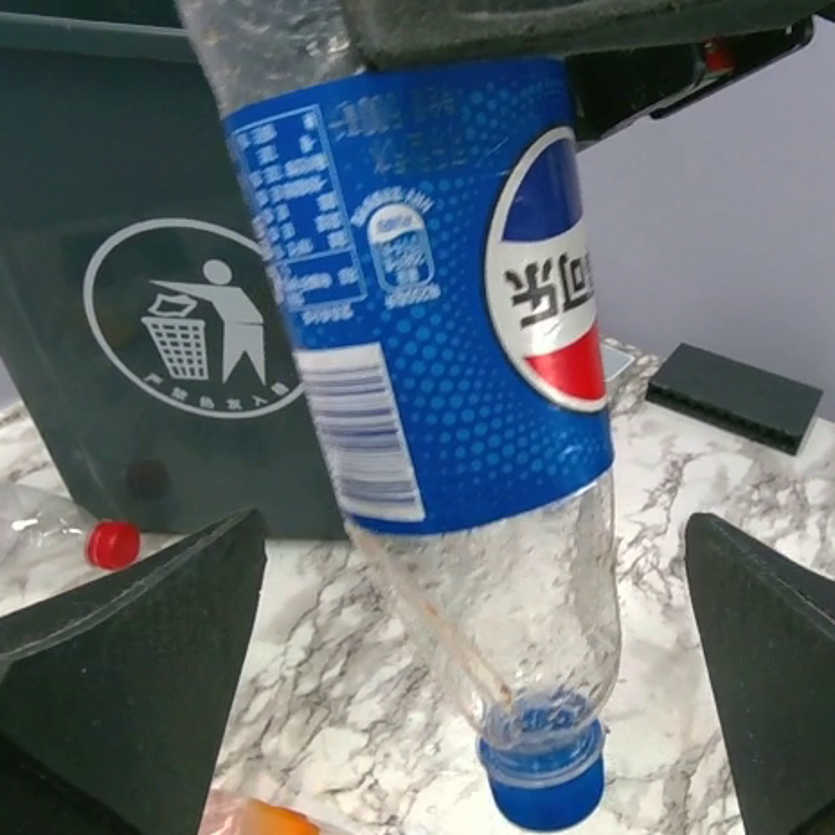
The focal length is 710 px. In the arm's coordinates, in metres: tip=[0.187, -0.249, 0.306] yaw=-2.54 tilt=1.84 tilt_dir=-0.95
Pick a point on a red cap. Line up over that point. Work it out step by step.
Red cap: pixel (114, 540)
Going straight down, the gripper lands at: (474, 530)
Offset right in the picture ≈ -0.238 m
Offset up in the picture ≈ 0.235 m
Picture right, in the arm's axes = (cos(yaw), sin(yaw)) = (cos(-2.54), sin(-2.54)) = (-0.824, -0.566)
Picture up, in the arm's axes = (-sin(yaw), cos(yaw)) = (0.566, -0.824)
Move = offset right × picture right + offset up × picture up = -0.238 × (-0.824, -0.566) + 0.235 × (0.566, -0.824) = (0.329, -0.059) m
Goal = tip + move = (0.187, -0.249) + (0.329, -0.059) = (0.516, -0.308) m
Distance to move = √(0.329² + (-0.059)²) = 0.334 m
Lined up before the move (within 0.02 m)? 0.334 ≥ 0.02, so no
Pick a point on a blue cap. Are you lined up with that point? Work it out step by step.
Blue cap: pixel (546, 790)
Going straight down, the gripper lands at: (474, 530)
Offset right in the picture ≈ 0.019 m
Offset up in the picture ≈ -0.029 m
Picture right, in the arm's axes = (cos(yaw), sin(yaw)) = (cos(-2.54), sin(-2.54)) = (-0.824, -0.566)
Picture up, in the arm's axes = (-sin(yaw), cos(yaw)) = (0.566, -0.824)
Move = offset right × picture right + offset up × picture up = 0.019 × (-0.824, -0.566) + (-0.029) × (0.566, -0.824) = (-0.032, 0.013) m
Goal = tip + move = (0.187, -0.249) + (-0.032, 0.013) = (0.155, -0.236) m
Distance to move = √((-0.032)² + 0.013²) = 0.035 m
Lined up (within 0.02 m)? 0.035 ≥ 0.02, so no
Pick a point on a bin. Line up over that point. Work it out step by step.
Bin: pixel (87, 206)
Going straight down, the gripper lands at: (474, 530)
Offset right in the picture ≈ -0.205 m
Offset up in the picture ≈ 0.250 m
Picture right, in the arm's axes = (cos(yaw), sin(yaw)) = (cos(-2.54), sin(-2.54)) = (-0.824, -0.566)
Picture up, in the arm's axes = (-sin(yaw), cos(yaw)) = (0.566, -0.824)
Move = offset right × picture right + offset up × picture up = -0.205 × (-0.824, -0.566) + 0.250 × (0.566, -0.824) = (0.310, -0.090) m
Goal = tip + move = (0.187, -0.249) + (0.310, -0.090) = (0.497, -0.339) m
Distance to move = √(0.310² + (-0.090)²) = 0.323 m
Lined up before the move (within 0.02 m)? 0.323 ≥ 0.02, so no
